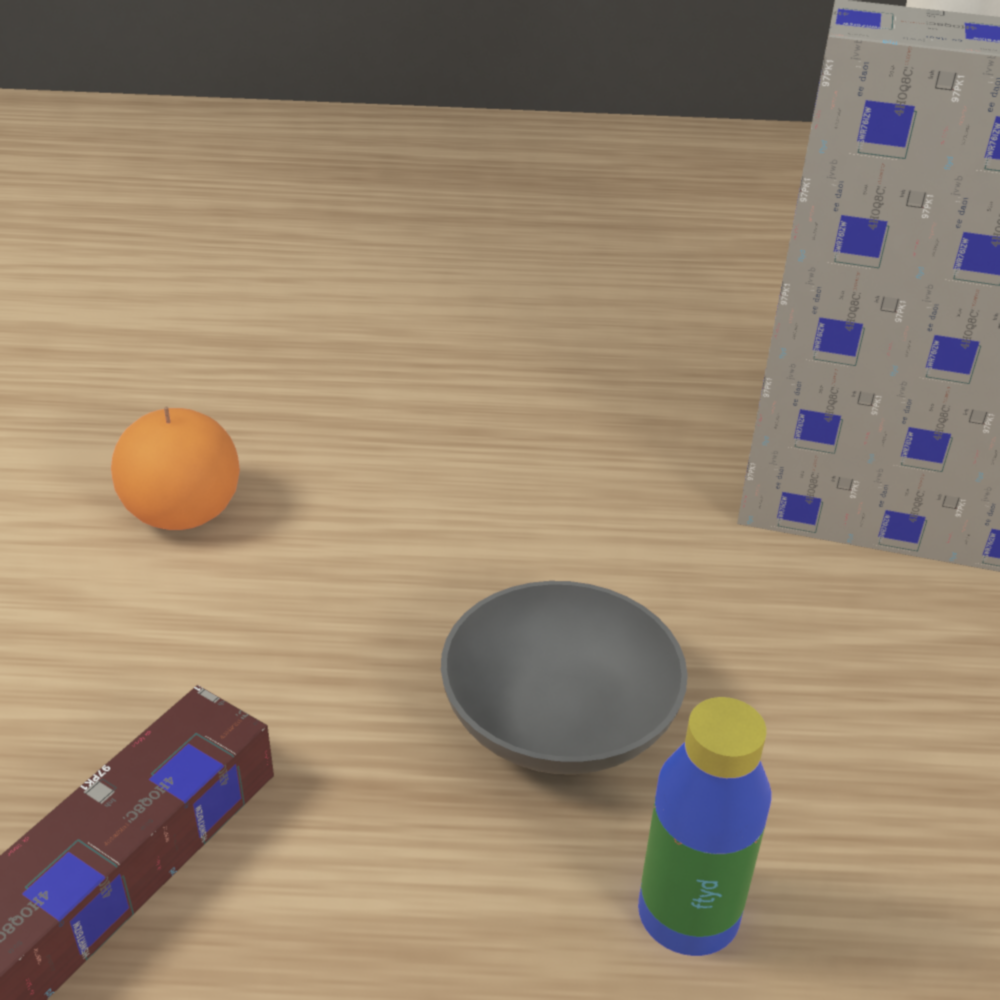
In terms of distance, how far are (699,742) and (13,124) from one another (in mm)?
993

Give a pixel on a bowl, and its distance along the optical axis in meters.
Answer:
[563,676], 0.685 meters

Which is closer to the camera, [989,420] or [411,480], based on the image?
[989,420]

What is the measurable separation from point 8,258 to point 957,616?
74.7cm

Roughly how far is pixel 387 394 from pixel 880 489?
0.334 metres

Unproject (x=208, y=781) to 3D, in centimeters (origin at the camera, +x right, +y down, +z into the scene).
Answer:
(-13.1, 12.6, 58.4)

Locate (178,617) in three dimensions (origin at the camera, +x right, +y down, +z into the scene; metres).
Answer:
(-0.177, 0.065, 0.717)

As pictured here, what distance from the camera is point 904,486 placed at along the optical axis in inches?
29.31

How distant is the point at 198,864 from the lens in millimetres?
594

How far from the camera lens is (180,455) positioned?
0.731 meters

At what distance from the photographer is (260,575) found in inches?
29.34

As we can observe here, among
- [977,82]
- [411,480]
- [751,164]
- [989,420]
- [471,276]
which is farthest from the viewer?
[751,164]

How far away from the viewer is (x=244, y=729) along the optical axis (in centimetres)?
60.7

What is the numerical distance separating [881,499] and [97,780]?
1.490ft

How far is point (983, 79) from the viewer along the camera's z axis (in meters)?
0.598

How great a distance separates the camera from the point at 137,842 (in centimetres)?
55.7

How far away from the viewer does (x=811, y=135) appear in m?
0.634

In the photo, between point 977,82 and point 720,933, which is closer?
point 720,933
